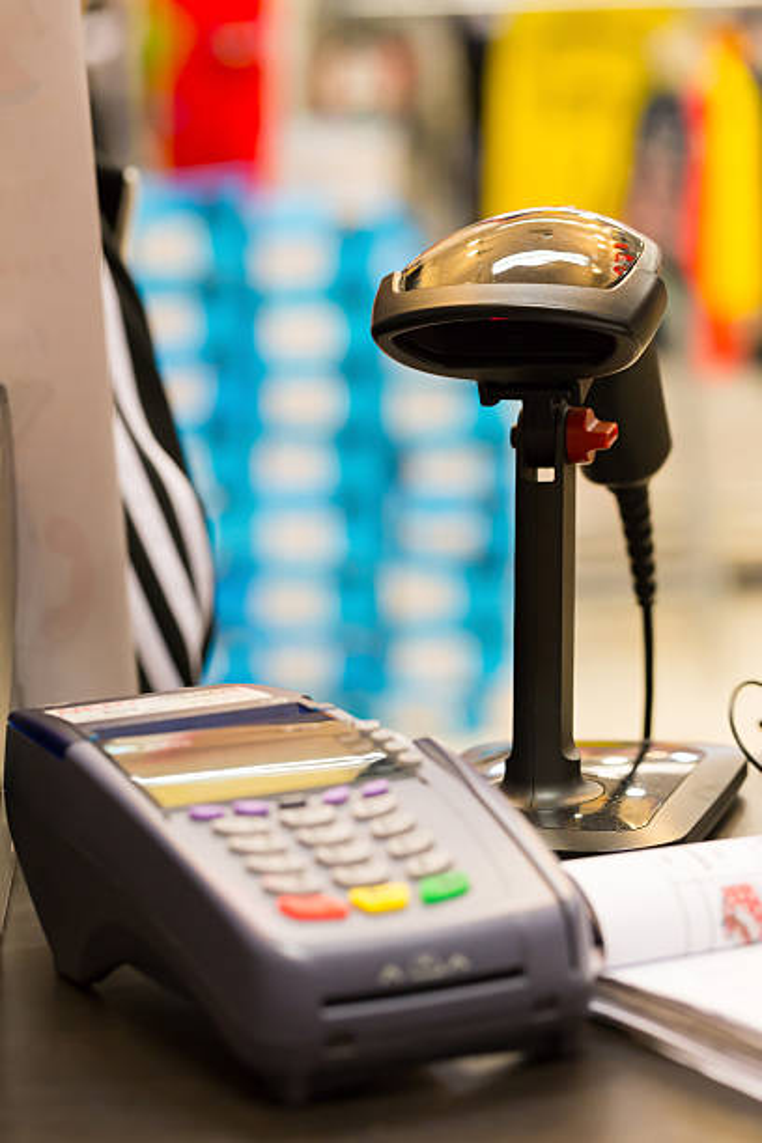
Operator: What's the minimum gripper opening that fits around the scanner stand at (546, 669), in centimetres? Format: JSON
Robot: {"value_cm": 8.6}
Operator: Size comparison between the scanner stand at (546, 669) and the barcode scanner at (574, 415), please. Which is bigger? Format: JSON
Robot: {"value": "barcode scanner"}
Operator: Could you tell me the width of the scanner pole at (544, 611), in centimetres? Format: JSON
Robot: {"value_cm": 1.8}
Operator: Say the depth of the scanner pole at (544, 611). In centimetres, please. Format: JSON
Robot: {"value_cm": 75.7}
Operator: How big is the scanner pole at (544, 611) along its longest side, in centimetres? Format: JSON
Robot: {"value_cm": 12.9}
